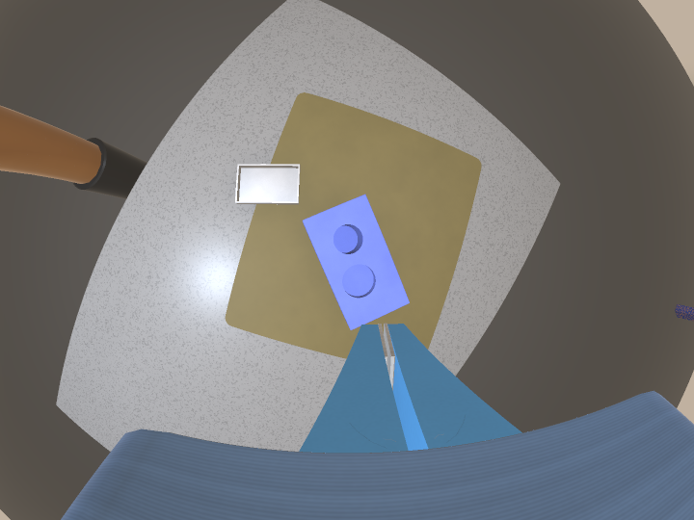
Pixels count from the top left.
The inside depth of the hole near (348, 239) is 40 mm.
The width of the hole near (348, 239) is 37 mm.
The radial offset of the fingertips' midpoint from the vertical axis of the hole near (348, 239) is 44 mm.
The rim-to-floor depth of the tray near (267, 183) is 14 mm.
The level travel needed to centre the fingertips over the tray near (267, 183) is 142 mm.
